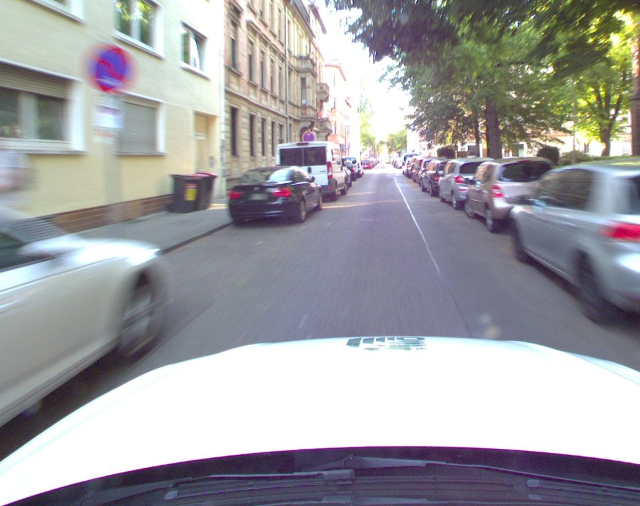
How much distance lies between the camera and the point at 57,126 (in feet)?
33.1

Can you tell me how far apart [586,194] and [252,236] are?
6.96 m

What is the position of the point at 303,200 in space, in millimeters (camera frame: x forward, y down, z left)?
(12088, -1320, 374)

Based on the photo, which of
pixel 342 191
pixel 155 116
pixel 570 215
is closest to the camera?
pixel 570 215

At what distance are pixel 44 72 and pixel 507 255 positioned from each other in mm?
8848

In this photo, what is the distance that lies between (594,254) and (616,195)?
1.87 feet

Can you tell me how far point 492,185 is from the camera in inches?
366

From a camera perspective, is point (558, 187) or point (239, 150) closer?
point (558, 187)

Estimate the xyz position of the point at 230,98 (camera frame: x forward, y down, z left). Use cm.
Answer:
(1915, -617, 359)

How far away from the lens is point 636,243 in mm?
3805

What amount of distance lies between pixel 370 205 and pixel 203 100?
272 inches

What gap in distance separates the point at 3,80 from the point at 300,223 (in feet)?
20.5

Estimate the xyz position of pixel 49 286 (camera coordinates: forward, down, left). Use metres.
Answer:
(3.08, 0.16, 1.54)

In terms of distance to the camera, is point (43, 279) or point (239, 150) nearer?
point (43, 279)

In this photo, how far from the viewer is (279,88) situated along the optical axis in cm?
2828

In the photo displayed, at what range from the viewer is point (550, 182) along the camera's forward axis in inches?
219

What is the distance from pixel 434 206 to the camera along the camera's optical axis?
14.2 meters

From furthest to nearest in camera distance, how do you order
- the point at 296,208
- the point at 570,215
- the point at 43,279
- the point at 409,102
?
the point at 409,102 > the point at 296,208 > the point at 570,215 > the point at 43,279

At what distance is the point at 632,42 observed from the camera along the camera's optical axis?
18763 mm

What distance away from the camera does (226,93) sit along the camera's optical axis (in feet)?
61.3

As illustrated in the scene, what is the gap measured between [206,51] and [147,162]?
599cm

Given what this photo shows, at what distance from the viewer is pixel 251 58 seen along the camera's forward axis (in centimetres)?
2302

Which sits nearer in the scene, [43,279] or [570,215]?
[43,279]
